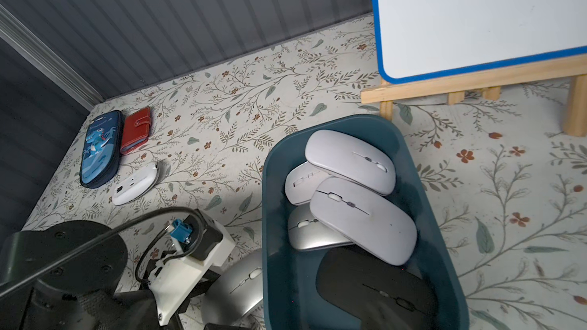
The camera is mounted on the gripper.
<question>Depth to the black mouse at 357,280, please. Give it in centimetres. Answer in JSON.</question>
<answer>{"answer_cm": 28.1}</answer>
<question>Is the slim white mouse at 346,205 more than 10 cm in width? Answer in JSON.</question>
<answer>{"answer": false}</answer>
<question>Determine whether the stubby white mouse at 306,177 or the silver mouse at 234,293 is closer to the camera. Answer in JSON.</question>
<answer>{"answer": "silver mouse"}</answer>
